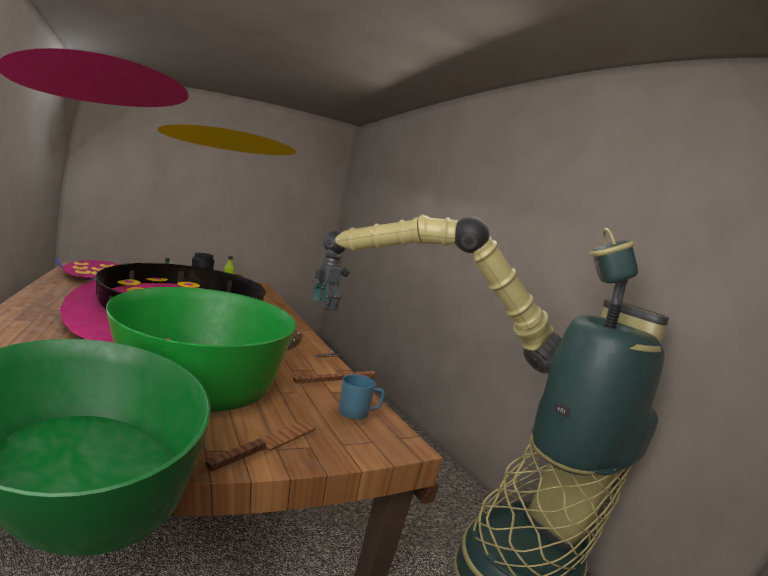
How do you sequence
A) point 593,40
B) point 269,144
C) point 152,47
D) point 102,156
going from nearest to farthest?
point 269,144 < point 593,40 < point 152,47 < point 102,156

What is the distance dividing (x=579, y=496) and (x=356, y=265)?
9.257 feet

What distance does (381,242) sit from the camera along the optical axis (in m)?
1.30

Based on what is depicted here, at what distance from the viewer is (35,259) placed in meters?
2.29

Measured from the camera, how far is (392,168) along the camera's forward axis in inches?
127.99

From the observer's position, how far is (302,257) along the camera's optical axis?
4.00 meters

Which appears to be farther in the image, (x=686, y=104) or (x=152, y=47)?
(x=152, y=47)

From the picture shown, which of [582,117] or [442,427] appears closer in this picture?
[582,117]

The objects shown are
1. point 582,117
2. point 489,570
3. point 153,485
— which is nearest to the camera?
point 153,485

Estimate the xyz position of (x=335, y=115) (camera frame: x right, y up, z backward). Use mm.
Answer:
(-478, 1700, -3630)

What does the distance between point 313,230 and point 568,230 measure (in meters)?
2.79

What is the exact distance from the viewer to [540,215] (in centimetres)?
187.8

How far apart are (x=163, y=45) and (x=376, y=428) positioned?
270.0cm

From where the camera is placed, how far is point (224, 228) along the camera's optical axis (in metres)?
3.56

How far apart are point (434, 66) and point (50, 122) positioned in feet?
9.34

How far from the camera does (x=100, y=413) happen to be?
78.0 cm

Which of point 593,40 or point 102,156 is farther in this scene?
point 102,156

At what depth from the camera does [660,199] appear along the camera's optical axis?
4.284 feet

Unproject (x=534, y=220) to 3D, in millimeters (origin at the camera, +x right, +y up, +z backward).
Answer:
(772, 346, -1911)

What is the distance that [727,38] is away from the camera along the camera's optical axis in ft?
2.80

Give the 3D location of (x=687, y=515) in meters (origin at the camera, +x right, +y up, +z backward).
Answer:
(1.159, -0.869, -1.018)

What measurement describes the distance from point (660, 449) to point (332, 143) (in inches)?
148.27

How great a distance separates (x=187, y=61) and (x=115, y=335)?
2.45 metres
